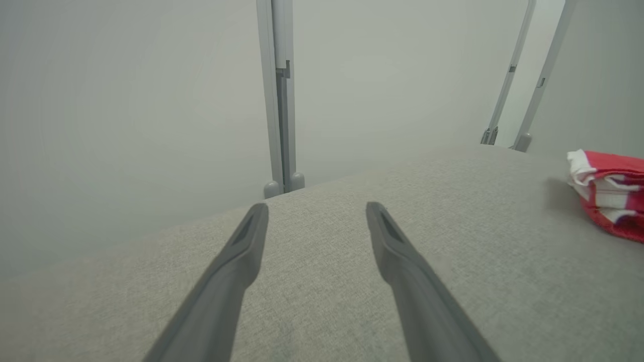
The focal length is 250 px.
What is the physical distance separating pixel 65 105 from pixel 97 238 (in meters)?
0.233

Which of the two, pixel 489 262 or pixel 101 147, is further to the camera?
pixel 101 147

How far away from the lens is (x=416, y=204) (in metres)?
0.274

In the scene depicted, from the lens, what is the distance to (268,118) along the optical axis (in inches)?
20.83

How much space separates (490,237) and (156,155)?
50.9 cm

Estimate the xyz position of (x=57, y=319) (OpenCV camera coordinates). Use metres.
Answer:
(-0.176, 0.085, 0.154)

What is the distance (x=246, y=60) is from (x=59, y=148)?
1.082 ft

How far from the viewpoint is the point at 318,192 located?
1.044 ft

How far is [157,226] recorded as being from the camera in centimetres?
48.6

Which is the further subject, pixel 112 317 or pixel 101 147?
pixel 101 147

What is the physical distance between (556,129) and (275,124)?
1.012m

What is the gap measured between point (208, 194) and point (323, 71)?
0.371 m

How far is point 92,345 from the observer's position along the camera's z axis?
13.9cm

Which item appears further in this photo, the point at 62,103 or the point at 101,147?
the point at 101,147

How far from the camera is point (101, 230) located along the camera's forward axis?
43.3 cm

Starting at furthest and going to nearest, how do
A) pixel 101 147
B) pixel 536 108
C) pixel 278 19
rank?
pixel 536 108, pixel 278 19, pixel 101 147

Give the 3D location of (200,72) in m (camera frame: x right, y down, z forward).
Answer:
(-0.209, -0.208, 0.421)

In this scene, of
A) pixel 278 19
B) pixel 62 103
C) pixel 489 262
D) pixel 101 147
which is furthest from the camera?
pixel 278 19

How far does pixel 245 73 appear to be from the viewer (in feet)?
1.521

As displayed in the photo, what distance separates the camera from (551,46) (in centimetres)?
81.9

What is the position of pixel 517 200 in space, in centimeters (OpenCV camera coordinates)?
(22.8, 1.0, 28.1)

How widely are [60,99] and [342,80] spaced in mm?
515

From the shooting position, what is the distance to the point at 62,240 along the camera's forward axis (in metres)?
0.403
